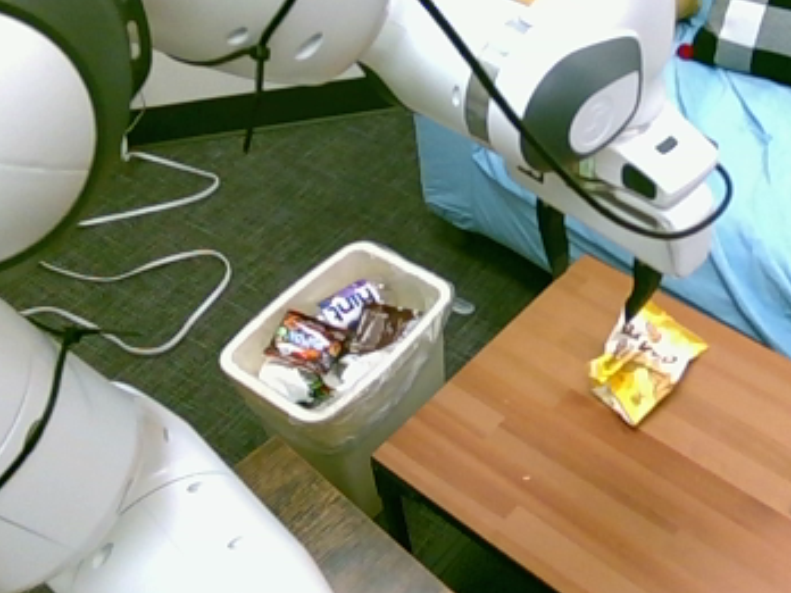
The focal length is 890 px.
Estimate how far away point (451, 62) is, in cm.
56.7
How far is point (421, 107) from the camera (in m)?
0.606
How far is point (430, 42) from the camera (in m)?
0.575
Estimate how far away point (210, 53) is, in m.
0.371
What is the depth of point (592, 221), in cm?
74.3
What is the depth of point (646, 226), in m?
0.695
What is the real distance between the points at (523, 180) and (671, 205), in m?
0.169
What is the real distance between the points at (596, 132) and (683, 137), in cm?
11.7
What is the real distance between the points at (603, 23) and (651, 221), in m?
0.182
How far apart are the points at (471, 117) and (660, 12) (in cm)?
14.5
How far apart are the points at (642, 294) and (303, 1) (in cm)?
47.7
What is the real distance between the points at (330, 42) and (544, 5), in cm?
22.4
